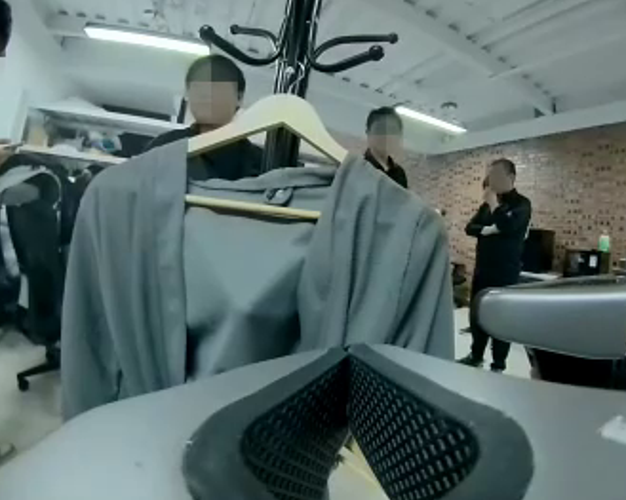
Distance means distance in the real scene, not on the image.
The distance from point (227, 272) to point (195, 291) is 0.04 meters.
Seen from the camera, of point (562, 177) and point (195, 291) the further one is point (562, 177).
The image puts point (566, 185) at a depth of 2.47 meters.
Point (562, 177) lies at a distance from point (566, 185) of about 0.10 meters.
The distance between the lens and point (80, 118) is 2.40 meters.
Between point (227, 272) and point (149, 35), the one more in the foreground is point (227, 272).
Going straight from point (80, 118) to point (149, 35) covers 1.29 meters.
